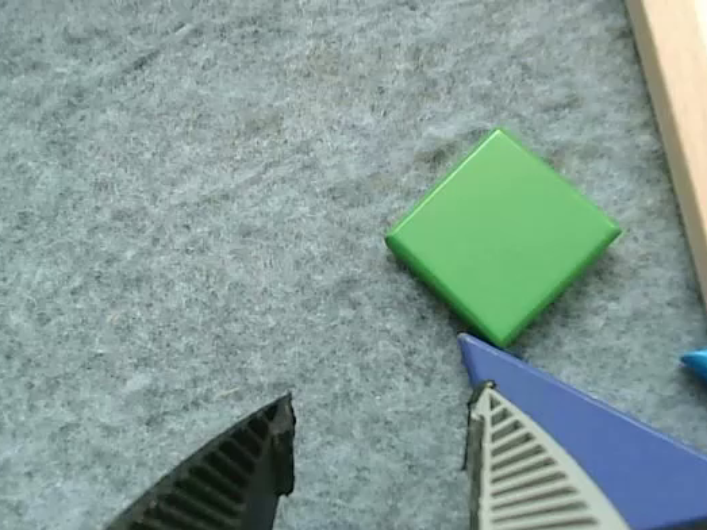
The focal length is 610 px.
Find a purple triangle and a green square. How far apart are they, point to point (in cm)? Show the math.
Purple triangle: pixel (661, 483), depth ≈ 11.6 cm
Green square: pixel (503, 233), depth ≈ 12.8 cm
Difference in the image plane ≈ 5.6 cm
Depth difference = 12.8 - 11.6 = 1.2 cm
Distance = √(difference in the image plane² + depth difference²) = √(5.6² + 1.2²) = 5.7 cm
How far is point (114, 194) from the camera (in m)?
0.158
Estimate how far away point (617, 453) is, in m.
0.118
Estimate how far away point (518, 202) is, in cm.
12.9
